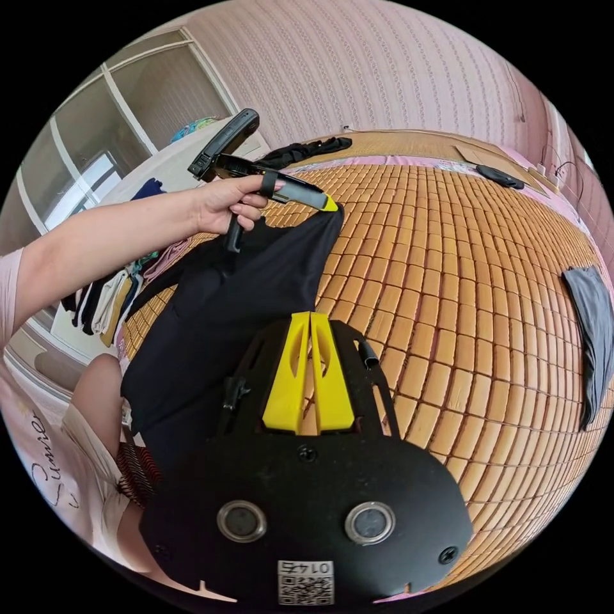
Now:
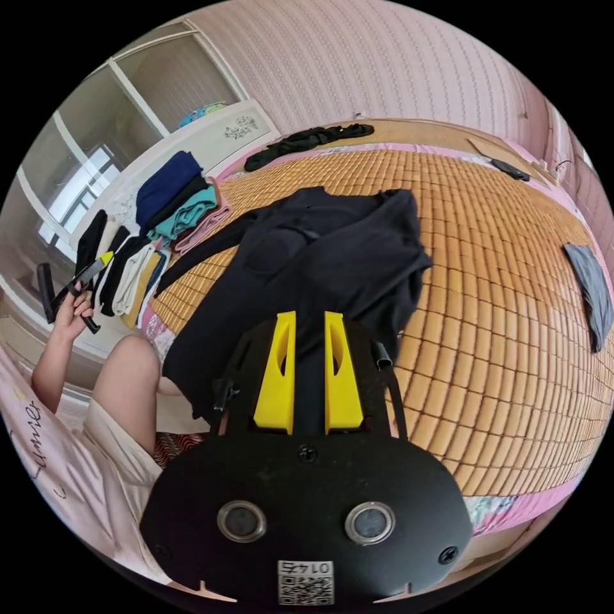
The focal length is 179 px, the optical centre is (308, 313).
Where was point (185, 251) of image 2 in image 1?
[152, 278]
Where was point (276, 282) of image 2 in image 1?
[183, 332]
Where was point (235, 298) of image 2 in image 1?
[162, 340]
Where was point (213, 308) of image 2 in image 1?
[150, 346]
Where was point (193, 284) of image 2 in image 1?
[147, 317]
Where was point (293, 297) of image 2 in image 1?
[187, 352]
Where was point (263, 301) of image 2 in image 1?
[173, 349]
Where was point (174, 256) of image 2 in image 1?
[145, 281]
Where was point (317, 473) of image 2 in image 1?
on the gripper
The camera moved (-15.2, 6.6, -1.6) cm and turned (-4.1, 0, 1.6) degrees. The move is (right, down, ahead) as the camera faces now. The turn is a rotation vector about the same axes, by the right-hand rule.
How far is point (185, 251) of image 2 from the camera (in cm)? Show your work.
Match in image 1: (152, 278)
Lens distortion: too large to triangulate
Estimated depth ≈ 48.2 cm
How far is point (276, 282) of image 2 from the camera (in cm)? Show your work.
Match in image 1: (183, 332)
Lens distortion: too large to triangulate
Estimated depth ≈ 26.4 cm
